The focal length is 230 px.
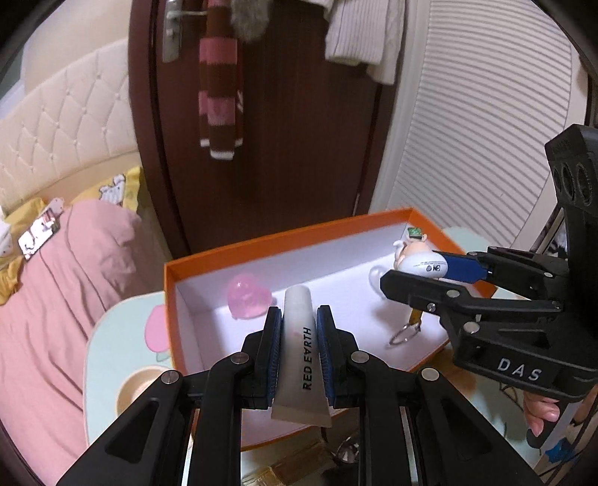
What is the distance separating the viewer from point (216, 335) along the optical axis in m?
0.173

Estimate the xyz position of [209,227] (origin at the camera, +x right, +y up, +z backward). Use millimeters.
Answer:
(-302, 92, -735)

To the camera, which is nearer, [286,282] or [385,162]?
[286,282]

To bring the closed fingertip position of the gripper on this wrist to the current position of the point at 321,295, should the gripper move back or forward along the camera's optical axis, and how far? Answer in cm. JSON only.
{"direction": "forward", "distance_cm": 8.0}

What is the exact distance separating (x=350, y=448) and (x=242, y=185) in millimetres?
693

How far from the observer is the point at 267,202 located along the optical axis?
0.751 meters

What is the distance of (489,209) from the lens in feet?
1.465

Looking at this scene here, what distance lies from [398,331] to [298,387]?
14.3 cm

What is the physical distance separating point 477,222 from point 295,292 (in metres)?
0.625

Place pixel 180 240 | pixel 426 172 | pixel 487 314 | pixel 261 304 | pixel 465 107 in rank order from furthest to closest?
pixel 180 240
pixel 426 172
pixel 465 107
pixel 261 304
pixel 487 314

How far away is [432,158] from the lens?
59.1 centimetres

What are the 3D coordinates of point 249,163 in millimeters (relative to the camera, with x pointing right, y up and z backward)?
(-145, 267, -634)

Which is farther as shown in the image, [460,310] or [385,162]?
[385,162]

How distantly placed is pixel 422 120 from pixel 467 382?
29.10 inches

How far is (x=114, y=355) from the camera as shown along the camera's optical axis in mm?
144

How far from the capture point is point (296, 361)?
0.088 metres

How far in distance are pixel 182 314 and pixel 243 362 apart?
9.6 cm

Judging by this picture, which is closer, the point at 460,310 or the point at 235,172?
the point at 460,310

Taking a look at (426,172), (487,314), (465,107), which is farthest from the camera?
(426,172)

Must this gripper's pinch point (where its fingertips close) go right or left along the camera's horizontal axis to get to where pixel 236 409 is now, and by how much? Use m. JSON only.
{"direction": "left", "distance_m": 0.018}

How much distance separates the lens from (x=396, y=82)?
1.817 ft

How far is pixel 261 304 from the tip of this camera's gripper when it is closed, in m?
0.066

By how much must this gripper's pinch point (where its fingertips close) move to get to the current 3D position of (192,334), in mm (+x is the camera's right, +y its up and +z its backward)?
(-80, -25, -22)

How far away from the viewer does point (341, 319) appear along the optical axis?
0.639 ft

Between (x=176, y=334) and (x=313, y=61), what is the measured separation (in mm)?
676

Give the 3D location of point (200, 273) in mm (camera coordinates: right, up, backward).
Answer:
(-72, -14, -158)

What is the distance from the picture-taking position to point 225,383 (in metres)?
0.062
